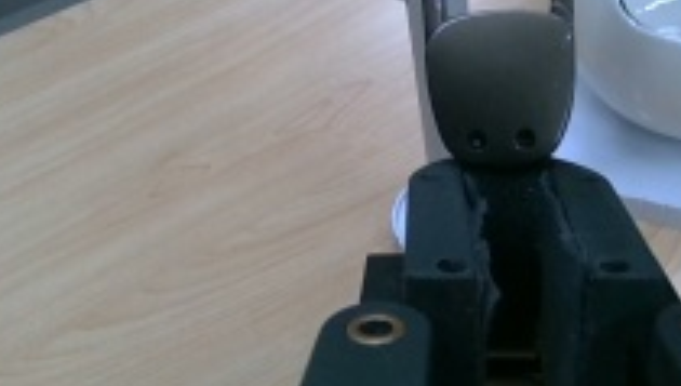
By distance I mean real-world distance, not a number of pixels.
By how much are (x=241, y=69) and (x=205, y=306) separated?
15.5cm

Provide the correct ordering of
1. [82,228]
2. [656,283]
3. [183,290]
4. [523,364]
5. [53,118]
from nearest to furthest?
[656,283]
[523,364]
[183,290]
[82,228]
[53,118]

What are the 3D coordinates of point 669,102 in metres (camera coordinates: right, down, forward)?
(0.135, -0.037, 0.274)

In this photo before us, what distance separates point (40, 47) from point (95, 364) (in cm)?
23.4

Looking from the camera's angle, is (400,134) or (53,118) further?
(53,118)

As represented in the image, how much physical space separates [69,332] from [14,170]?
114mm

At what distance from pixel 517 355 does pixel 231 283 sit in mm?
236

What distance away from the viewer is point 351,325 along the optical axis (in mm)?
75

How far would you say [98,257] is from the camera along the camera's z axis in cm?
34.7

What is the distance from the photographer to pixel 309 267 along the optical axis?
0.324m

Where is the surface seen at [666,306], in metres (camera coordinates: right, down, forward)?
(0.037, 0.013, 0.076)

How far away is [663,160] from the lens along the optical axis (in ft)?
1.025

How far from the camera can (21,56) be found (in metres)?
0.456

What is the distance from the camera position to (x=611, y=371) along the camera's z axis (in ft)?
0.259

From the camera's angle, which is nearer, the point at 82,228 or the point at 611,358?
the point at 611,358

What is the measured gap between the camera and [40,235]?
36.3 centimetres

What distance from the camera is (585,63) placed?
30.5 centimetres
